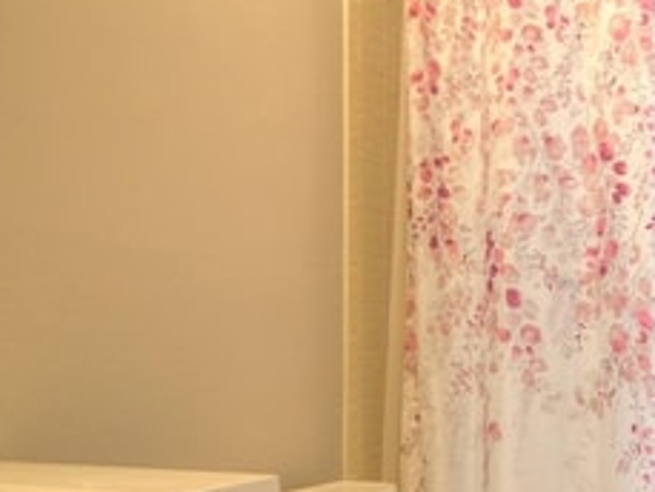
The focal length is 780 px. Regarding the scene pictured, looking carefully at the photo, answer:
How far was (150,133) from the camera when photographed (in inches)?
55.2

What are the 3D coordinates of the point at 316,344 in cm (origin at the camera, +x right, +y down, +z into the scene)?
(-1, 22, 170)

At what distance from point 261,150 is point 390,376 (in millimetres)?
564

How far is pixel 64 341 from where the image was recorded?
49.0 inches

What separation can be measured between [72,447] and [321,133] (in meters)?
0.84

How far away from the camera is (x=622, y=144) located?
1459mm

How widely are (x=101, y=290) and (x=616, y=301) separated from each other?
2.92ft

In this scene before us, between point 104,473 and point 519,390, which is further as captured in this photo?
point 519,390

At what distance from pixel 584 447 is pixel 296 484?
59cm

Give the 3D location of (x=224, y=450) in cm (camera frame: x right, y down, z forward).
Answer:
(-17, 38, 146)

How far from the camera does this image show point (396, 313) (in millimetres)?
1771

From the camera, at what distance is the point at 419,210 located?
1720 mm

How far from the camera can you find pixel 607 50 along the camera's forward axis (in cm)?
151

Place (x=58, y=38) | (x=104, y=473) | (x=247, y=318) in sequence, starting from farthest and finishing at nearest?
(x=247, y=318) > (x=58, y=38) > (x=104, y=473)

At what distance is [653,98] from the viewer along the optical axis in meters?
1.44

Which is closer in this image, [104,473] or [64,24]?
[104,473]

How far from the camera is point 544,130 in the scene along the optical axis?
1.56m

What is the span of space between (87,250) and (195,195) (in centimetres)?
24

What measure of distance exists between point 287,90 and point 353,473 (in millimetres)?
836

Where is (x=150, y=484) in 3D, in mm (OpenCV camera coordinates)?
(-180, 260, 880)

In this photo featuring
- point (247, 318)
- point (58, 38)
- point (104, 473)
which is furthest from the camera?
point (247, 318)

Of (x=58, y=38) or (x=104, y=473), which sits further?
(x=58, y=38)

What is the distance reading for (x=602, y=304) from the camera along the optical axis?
1.44 meters
